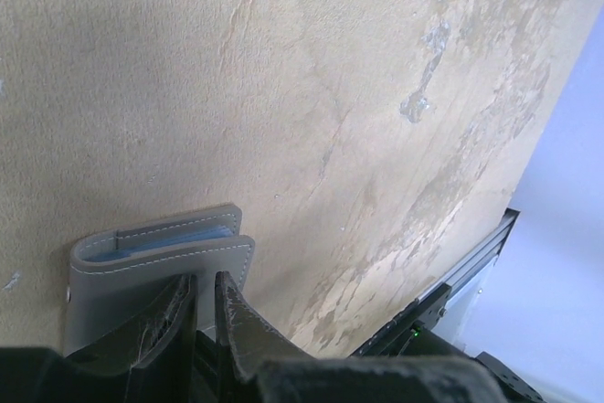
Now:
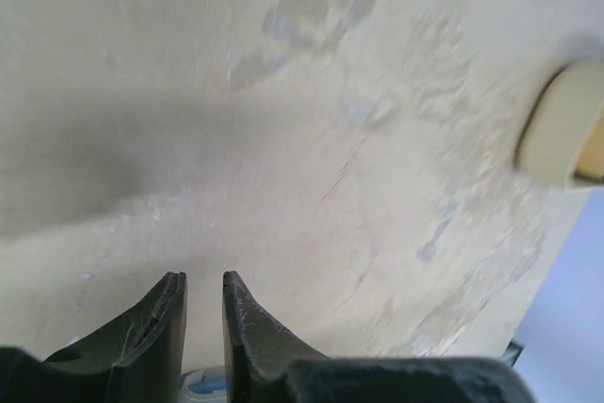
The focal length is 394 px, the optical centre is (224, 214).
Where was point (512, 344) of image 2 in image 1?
[508, 210]
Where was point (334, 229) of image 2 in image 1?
[268, 79]
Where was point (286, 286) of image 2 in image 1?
[206, 186]
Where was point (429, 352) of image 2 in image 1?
[425, 238]
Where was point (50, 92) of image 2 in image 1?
out of view
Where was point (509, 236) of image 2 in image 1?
[511, 76]
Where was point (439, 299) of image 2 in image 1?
[432, 172]
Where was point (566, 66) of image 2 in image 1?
out of view
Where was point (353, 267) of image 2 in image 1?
[311, 141]
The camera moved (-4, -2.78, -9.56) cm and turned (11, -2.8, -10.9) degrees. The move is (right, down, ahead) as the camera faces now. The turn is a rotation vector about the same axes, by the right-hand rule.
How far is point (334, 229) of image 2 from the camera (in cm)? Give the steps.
In image 1: (268, 79)
Lens distortion: small
Without the rotation = (268, 79) rotated by (-11, 2.8, 10.9) degrees = (302, 170)
Shift in y = 170 - 229 = -59 px
Pixels from centre = 170 - 214 = -44 px
Depth = (focal length · move down - pixels from centre · move ahead) / shift = (394 · (-2.78) - (-44) · (-9.56)) / (-59) = (-1095.32 - 420.64) / (-59) = -1515.96 / (-59) = 25.7 cm
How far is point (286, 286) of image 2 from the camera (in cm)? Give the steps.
In image 1: (206, 186)
Lens distortion: small
Without the rotation = (206, 186) rotated by (-11, 2.8, 10.9) degrees = (224, 260)
Shift in x = 224 - 286 = -62 px
Pixels from centre = 224 - 224 = 0 px
Depth = (focal length · move right - pixels from centre · move ahead) / shift = (394 · (-4) - 0 · (-9.56)) / (-62) = (-1576 - 0) / (-62) = -1576 / (-62) = 25.4 cm
